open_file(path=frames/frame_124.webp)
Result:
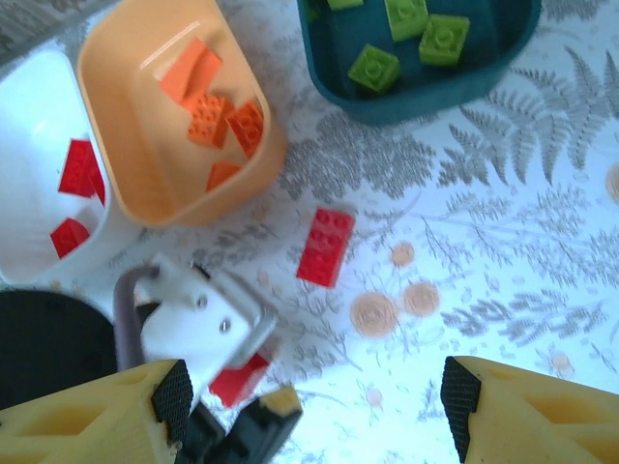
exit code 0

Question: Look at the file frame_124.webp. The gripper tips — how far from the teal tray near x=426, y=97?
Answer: 23.9 cm

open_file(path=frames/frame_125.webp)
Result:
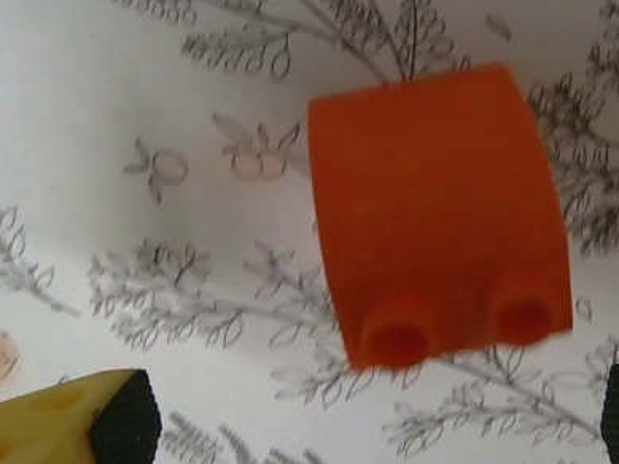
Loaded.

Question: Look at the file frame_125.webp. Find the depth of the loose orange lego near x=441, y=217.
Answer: 8.1 cm

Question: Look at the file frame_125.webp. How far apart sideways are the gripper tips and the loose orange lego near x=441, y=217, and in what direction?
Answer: Right: 0.8 cm

